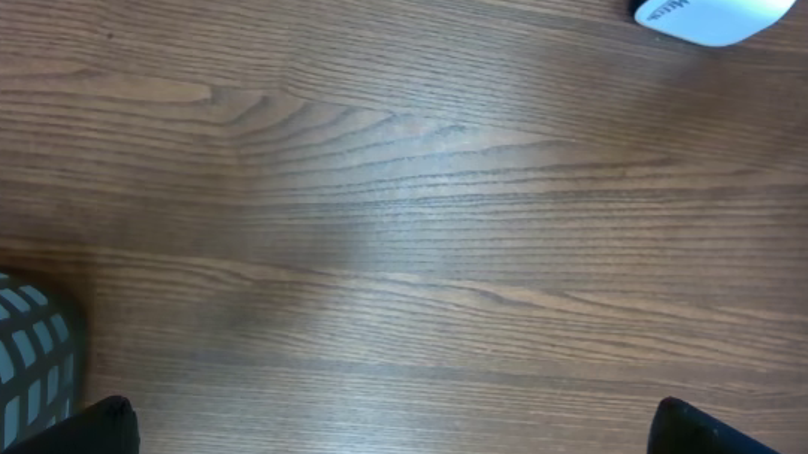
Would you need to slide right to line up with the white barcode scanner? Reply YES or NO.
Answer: YES
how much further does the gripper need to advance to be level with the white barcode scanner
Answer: approx. 312 millimeters
